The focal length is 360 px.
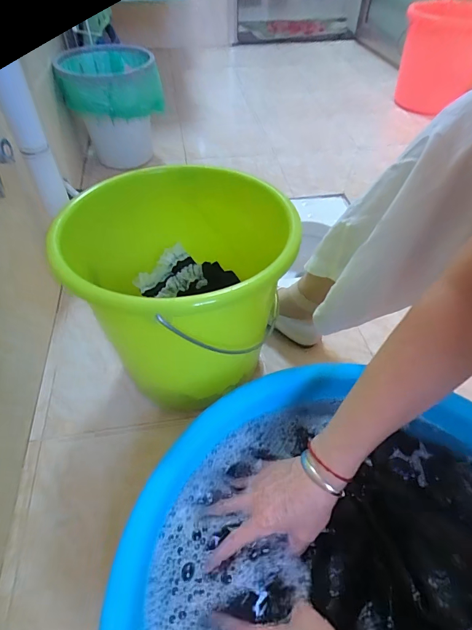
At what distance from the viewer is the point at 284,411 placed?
47.8 centimetres

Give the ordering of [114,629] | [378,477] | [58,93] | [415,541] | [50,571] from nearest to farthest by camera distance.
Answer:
[114,629] < [415,541] < [378,477] < [50,571] < [58,93]

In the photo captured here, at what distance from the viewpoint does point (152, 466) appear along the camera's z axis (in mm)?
566

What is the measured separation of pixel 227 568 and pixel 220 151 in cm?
113.5

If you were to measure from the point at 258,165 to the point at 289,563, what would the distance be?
1.050 meters

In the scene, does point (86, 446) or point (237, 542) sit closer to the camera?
point (237, 542)

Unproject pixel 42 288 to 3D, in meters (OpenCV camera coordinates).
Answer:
(-0.347, -0.048, 0.649)

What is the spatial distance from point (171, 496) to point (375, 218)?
16.66 inches

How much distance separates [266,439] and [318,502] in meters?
0.109

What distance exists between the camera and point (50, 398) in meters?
0.642

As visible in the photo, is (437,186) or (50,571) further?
(50,571)

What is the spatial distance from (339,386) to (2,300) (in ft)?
1.715

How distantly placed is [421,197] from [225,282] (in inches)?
14.68

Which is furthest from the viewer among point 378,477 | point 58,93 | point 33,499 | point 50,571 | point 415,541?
point 58,93

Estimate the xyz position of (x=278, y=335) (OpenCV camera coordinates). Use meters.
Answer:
(0.082, 0.040, 0.696)

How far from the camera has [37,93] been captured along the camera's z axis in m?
0.872

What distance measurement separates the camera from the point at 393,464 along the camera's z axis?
436 mm

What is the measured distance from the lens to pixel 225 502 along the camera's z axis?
40.1cm

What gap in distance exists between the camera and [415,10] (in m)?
1.364

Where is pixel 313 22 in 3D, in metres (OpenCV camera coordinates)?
(0.467, -1.769, 2.195)

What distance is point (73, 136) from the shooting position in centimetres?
99.9

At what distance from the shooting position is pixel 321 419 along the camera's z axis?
475 mm

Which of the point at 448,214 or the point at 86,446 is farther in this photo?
the point at 86,446
